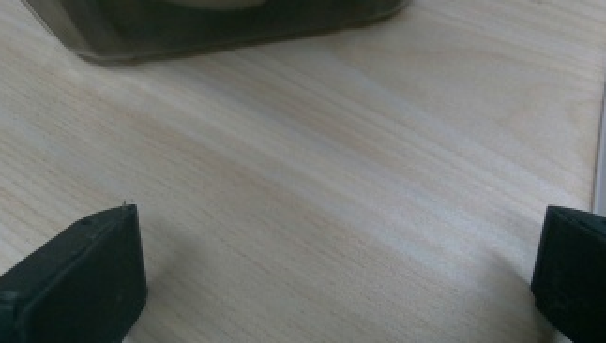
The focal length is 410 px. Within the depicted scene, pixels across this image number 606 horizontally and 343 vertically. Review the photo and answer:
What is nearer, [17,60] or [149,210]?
[149,210]

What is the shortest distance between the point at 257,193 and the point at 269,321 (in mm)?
33

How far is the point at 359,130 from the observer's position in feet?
0.39

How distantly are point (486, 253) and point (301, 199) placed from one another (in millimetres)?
49

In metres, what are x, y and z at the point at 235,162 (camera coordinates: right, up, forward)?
(-0.019, 0.003, 0.114)

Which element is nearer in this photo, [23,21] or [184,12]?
[184,12]

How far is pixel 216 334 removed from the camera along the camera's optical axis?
0.297 feet

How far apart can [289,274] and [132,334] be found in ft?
0.13

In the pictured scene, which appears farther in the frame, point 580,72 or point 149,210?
point 580,72

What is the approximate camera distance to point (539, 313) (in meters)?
0.09

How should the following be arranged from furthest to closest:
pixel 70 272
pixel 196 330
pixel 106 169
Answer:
pixel 106 169, pixel 196 330, pixel 70 272

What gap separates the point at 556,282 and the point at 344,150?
6.0cm

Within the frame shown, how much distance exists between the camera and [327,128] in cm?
11.9

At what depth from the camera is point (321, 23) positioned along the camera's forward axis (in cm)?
13.3

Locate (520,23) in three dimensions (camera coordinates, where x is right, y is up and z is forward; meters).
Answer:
(0.074, 0.051, 0.142)

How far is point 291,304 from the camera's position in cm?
9.4

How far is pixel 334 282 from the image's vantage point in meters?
0.10

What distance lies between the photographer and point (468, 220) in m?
0.10

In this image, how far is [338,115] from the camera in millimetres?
122

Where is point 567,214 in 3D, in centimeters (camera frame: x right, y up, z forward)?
(4.9, -0.8, 7.5)

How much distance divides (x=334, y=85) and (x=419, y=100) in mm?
26

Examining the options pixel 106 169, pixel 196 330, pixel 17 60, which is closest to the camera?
pixel 196 330
